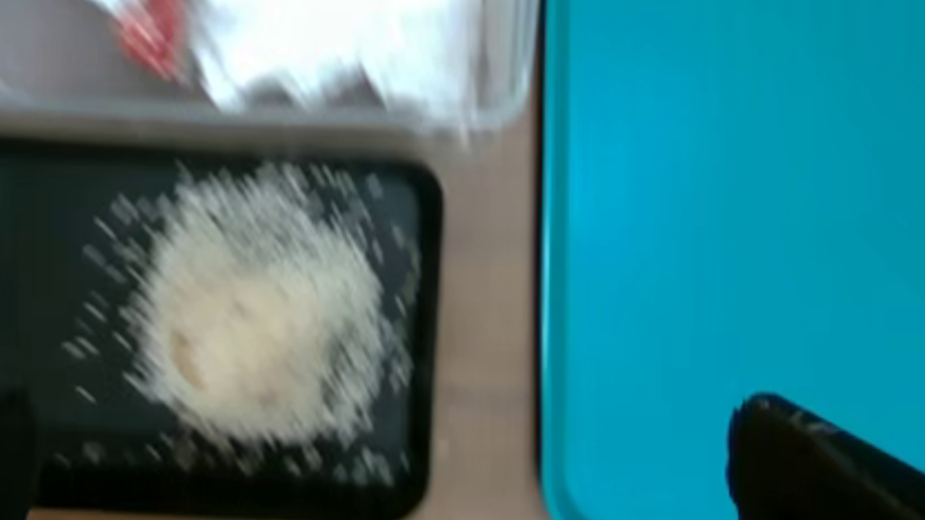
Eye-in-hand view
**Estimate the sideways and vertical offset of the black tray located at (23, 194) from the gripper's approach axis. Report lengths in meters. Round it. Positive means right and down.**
[-0.21, 0.12]

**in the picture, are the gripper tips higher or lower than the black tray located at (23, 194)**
lower

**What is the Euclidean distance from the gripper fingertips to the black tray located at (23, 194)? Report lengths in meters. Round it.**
0.37

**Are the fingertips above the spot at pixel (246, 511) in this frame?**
yes

